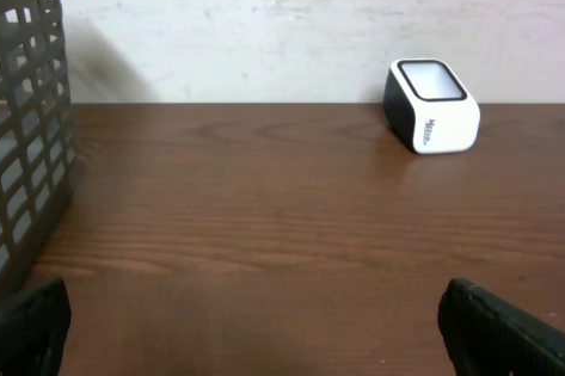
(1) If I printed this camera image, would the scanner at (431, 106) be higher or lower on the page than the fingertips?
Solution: higher
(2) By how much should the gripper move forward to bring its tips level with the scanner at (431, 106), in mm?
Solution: 379 millimeters
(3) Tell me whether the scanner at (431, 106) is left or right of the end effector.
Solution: right
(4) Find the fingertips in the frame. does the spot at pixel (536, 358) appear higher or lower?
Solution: lower
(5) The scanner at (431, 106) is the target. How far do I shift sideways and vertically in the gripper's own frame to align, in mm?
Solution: 214 millimeters to the right, 74 millimeters down
